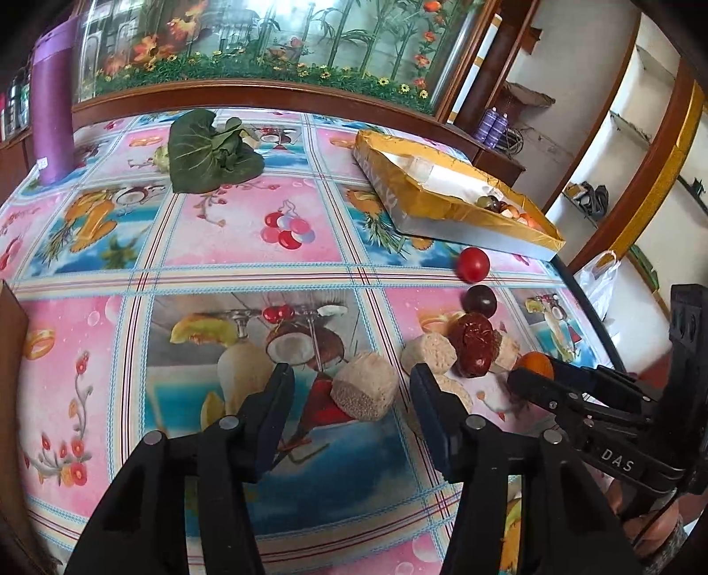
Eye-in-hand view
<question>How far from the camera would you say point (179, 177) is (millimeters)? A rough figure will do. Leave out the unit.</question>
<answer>186</answer>
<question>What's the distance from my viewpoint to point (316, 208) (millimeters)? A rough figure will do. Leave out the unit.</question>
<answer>227</answer>
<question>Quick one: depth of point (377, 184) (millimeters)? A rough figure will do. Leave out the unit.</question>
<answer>262</answer>
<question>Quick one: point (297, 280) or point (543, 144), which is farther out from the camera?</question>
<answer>point (543, 144)</answer>
